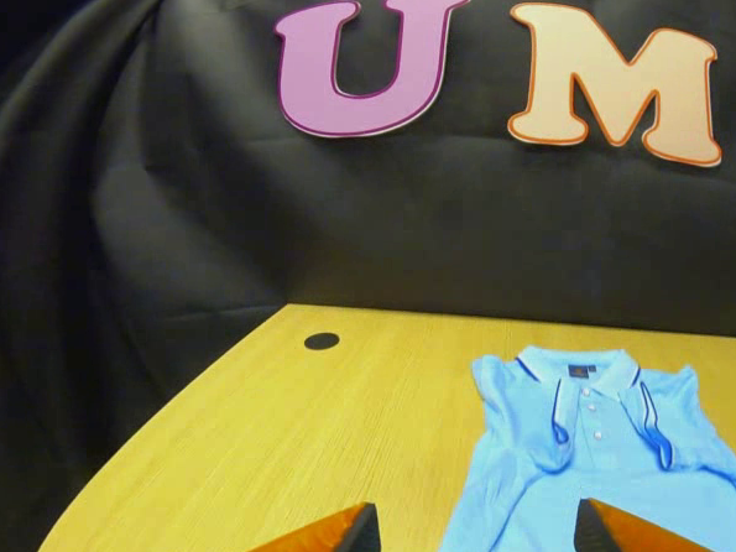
closer to viewer point (371, 446) vs point (523, 177) = point (371, 446)
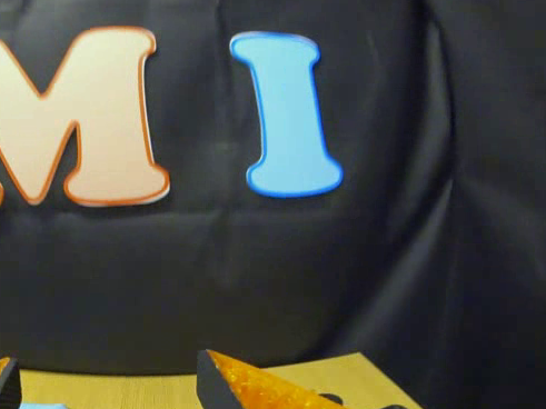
closer to viewer point (3, 185) vs point (81, 330) = point (3, 185)
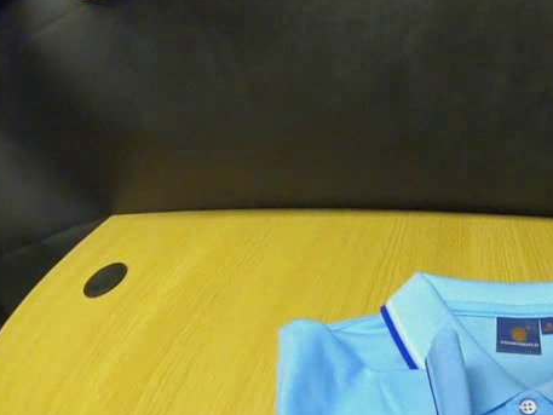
closer to viewer point (206, 183) vs point (347, 346) = point (347, 346)
